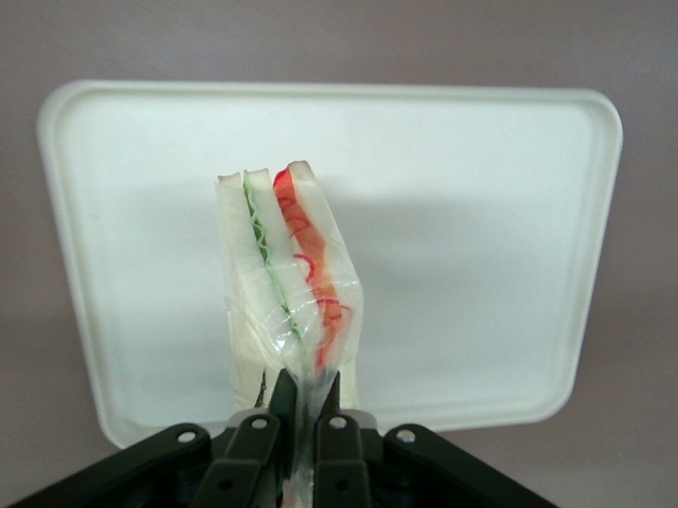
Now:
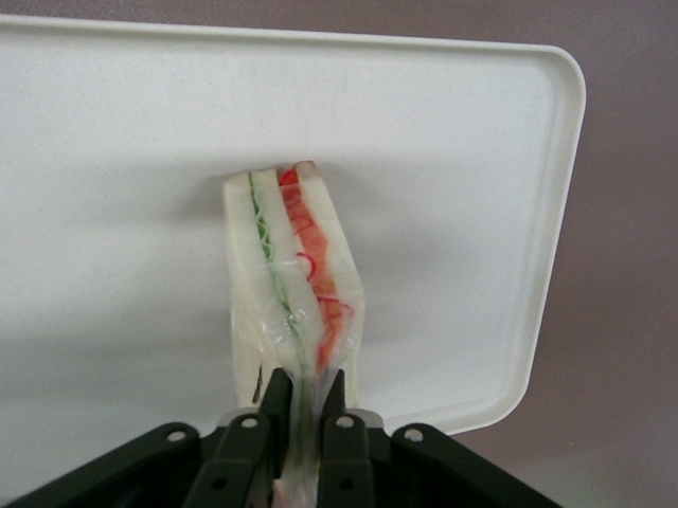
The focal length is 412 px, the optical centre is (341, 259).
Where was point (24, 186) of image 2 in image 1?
[186, 191]
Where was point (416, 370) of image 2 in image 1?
[468, 359]
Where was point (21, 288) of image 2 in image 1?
[175, 264]
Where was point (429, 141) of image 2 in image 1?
[483, 163]
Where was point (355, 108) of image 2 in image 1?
[423, 137]
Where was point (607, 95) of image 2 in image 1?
[645, 126]
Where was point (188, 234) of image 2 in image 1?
hidden
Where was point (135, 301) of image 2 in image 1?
hidden
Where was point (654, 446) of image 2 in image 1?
out of view
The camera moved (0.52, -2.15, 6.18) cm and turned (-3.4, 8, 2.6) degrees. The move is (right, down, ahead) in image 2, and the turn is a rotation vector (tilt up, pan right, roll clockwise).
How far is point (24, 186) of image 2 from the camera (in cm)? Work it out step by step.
Same point in image 1: (186, 191)
Lens distortion: small
Corrected for the turn = (186, 191) rotated by (3.4, -8, -2.6) degrees = (110, 169)
Shift in x = 110 − 24 = 86 px
Pixels from centre = 110 − 341 = -231 px
Depth = (focal length × move right − pixels from centre × move ahead) / shift = (412 × 0.52 − (-231) × 6.18) / 86 = (214.24 − (-1427.58)) / 86 = 1641.82 / 86 = 19.1 cm
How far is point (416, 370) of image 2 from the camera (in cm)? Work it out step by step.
Same point in image 1: (468, 359)
Lens distortion: small
Corrected for the turn = (468, 359) rotated by (3.4, -8, -2.6) degrees = (410, 326)
Shift in y = 326 − 370 = -44 px
Pixels from centre = 326 − 259 = 67 px
Depth = (focal length × move down − pixels from centre × move ahead) / shift = (412 × (-2.15) − 67 × 6.18) / (-44) = (-885.8 − 414.06) / (-44) = -1299.86 / (-44) = 29.5 cm
